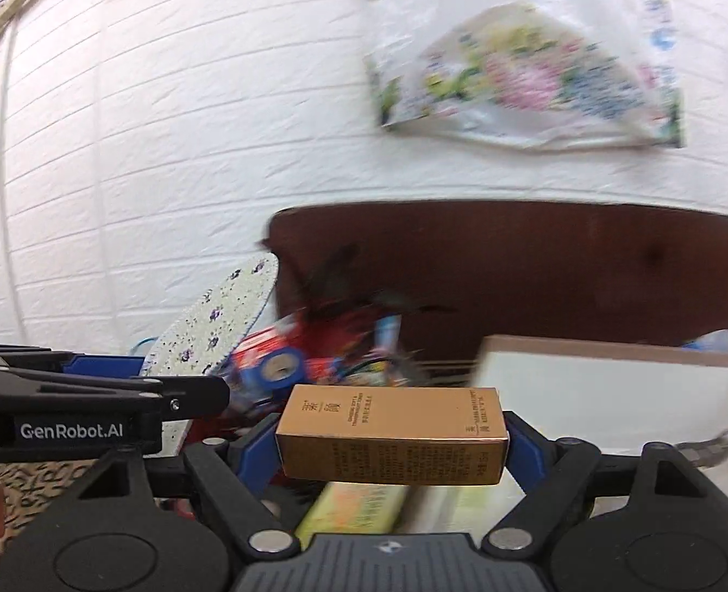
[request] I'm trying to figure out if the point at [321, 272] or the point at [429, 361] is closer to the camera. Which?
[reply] the point at [321, 272]
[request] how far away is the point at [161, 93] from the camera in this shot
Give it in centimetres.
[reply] 53.1 centimeters
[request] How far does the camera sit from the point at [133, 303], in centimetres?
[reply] 62.3 centimeters
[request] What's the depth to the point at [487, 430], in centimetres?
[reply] 11.3 centimeters
